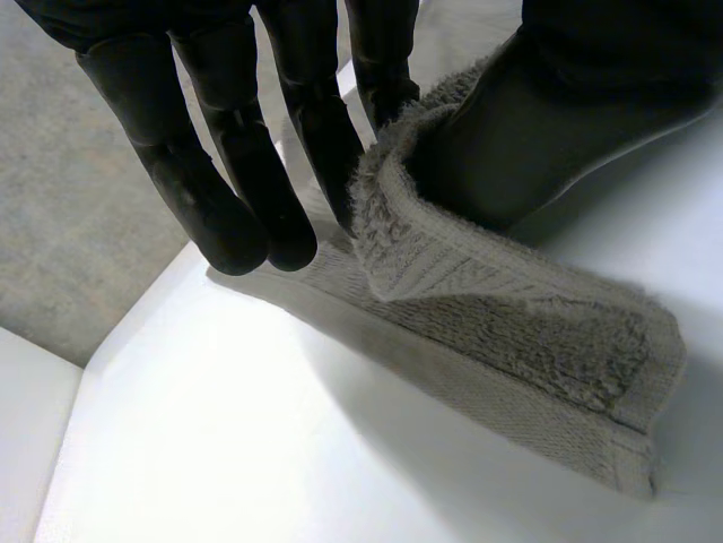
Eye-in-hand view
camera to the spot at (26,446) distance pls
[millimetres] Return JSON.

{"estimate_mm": 454}

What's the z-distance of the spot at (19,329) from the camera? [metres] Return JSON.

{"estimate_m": 0.602}

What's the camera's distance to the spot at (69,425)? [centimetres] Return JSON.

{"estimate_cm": 50.7}

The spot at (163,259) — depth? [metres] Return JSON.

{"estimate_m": 0.654}

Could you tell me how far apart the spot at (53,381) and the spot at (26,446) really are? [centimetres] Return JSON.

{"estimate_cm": 12.5}

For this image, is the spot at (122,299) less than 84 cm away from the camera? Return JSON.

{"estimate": true}

